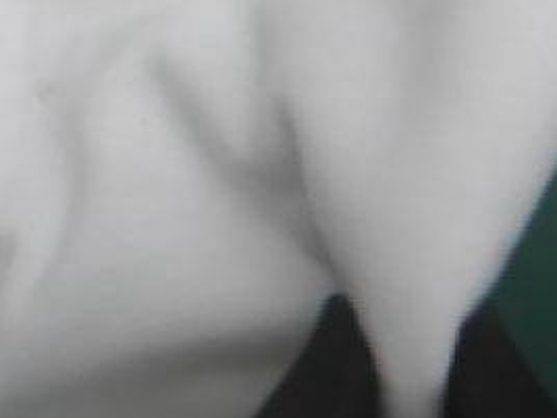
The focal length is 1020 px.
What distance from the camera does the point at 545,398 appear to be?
9.5 cm

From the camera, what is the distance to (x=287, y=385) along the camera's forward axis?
9.8 centimetres

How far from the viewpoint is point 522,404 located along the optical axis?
93mm

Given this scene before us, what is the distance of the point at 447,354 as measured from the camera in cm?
10.5
